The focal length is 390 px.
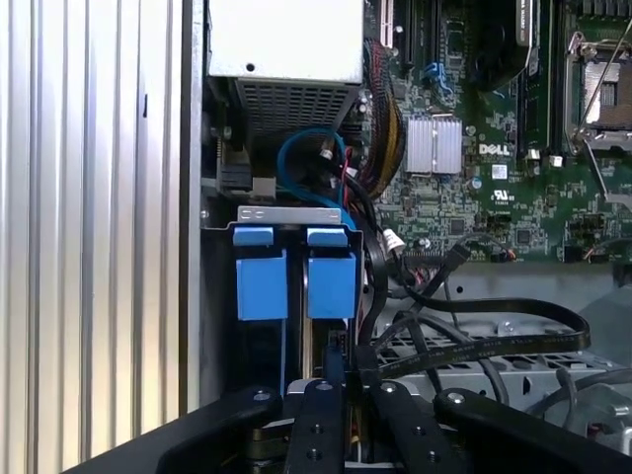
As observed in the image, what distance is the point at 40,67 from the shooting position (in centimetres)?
29.9

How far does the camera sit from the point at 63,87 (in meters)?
0.301

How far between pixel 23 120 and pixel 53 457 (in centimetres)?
26.3

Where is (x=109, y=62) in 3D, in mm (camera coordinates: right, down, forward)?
(-164, -141, 305)

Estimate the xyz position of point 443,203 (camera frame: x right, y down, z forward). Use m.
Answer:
(0.102, -0.030, 0.313)

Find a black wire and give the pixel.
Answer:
[474, 346]

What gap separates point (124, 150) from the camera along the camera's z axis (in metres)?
0.307

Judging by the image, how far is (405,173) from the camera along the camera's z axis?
30.8 centimetres

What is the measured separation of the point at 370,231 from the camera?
0.213 m

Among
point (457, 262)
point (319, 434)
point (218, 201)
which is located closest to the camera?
point (319, 434)

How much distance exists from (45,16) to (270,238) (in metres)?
0.292

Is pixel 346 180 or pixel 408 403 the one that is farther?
pixel 346 180

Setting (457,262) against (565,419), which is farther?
(457,262)

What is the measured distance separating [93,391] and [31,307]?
8.1 cm

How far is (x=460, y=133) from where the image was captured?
0.998ft

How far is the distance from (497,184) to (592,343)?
0.445ft

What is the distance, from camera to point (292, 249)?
17.2 cm

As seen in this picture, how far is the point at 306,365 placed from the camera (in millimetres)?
174
